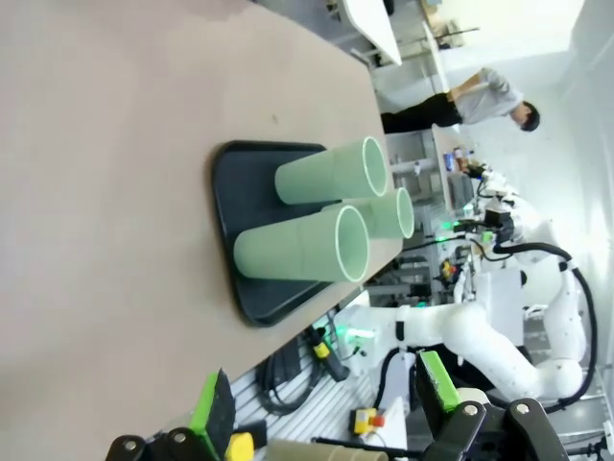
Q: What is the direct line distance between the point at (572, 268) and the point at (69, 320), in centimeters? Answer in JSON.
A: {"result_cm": 107.0}
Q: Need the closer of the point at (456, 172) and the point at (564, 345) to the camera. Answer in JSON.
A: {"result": "point at (564, 345)"}
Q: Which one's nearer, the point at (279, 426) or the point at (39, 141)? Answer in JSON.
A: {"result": "point at (39, 141)"}
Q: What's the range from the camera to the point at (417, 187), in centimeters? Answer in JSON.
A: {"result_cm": 334.0}
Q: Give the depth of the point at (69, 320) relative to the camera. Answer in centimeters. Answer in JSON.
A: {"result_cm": 26.3}
